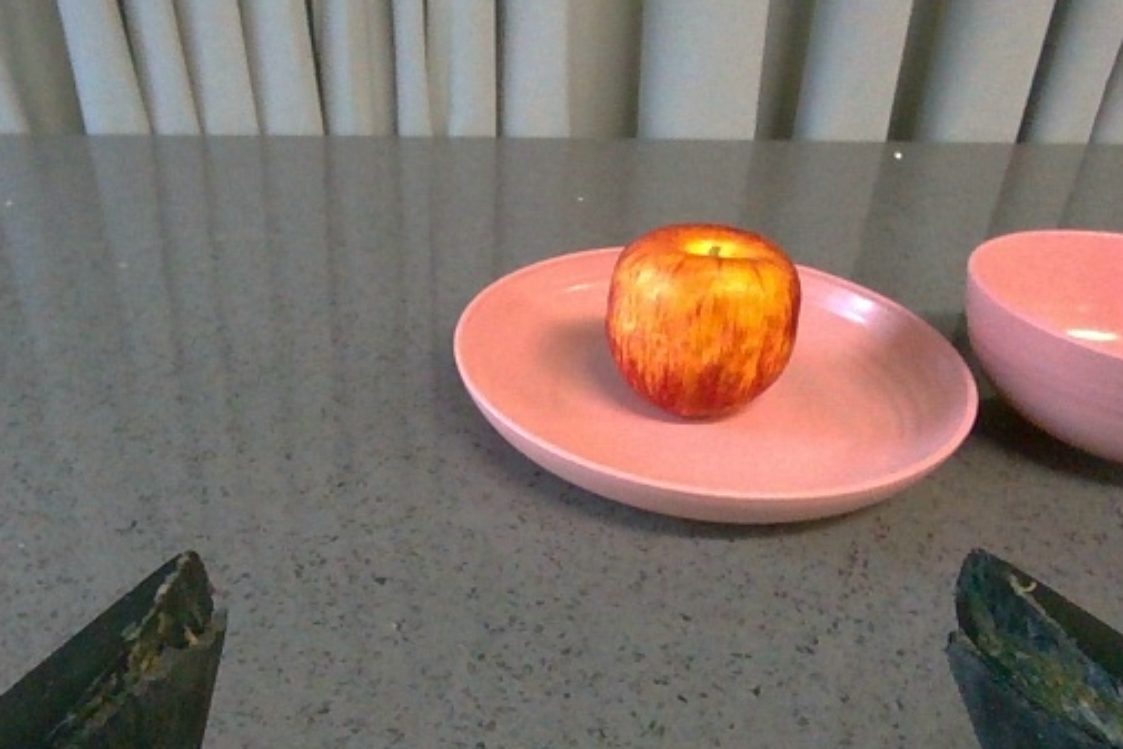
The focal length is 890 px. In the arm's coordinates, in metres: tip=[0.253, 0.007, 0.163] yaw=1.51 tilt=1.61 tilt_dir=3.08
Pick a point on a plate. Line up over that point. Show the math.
Plate: at (872, 403)
Where the gripper would land: below the picture
Offset right in the picture ≈ 0.145 m
Offset up in the picture ≈ 0.222 m
Picture right, in the arm's axes = (cos(yaw), sin(yaw)) = (cos(1.51), sin(1.51)) = (0.061, 0.998)
Picture up, in the arm's axes = (-sin(yaw), cos(yaw)) = (-0.998, 0.061)
Move = offset right × picture right + offset up × picture up = 0.145 × (0.061, 0.998) + 0.222 × (-0.998, 0.061) = (-0.213, 0.158) m
Goal = tip + move = (0.253, 0.007) + (-0.213, 0.158) = (0.040, 0.165) m
Length of the move = √((-0.213)² + 0.158²) = 0.265 m
Already lined up (within 0.02 m)? 0.265 ≥ 0.02, so no
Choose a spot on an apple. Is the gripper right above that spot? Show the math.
Apple: at (703, 296)
Where the gripper would land: below the picture
Offset right in the picture ≈ 0.065 m
Offset up in the picture ≈ 0.199 m
Picture right, in the arm's axes = (cos(yaw), sin(yaw)) = (cos(1.51), sin(1.51)) = (0.061, 0.998)
Picture up, in the arm's axes = (-sin(yaw), cos(yaw)) = (-0.998, 0.061)
Move = offset right × picture right + offset up × picture up = 0.065 × (0.061, 0.998) + 0.199 × (-0.998, 0.061) = (-0.195, 0.077) m
Goal = tip + move = (0.253, 0.007) + (-0.195, 0.077) = (0.058, 0.084) m
Length of the move = √((-0.195)² + 0.077²) = 0.210 m
Lined up (within 0.02 m)? 0.210 ≥ 0.02, so no
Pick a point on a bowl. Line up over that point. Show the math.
Bowl: at (1099, 396)
Where the gripper would land: below the picture
Offset right in the picture ≈ 0.192 m
Offset up in the picture ≈ 0.170 m
Picture right, in the arm's axes = (cos(yaw), sin(yaw)) = (cos(1.51), sin(1.51)) = (0.061, 0.998)
Picture up, in the arm's axes = (-sin(yaw), cos(yaw)) = (-0.998, 0.061)
Move = offset right × picture right + offset up × picture up = 0.192 × (0.061, 0.998) + 0.170 × (-0.998, 0.061) = (-0.158, 0.202) m
Goal = tip + move = (0.253, 0.007) + (-0.158, 0.202) = (0.095, 0.209) m
Length of the move = √((-0.158)² + 0.202²) = 0.256 m
Already lined up (within 0.02 m)? 0.256 ≥ 0.02, so no
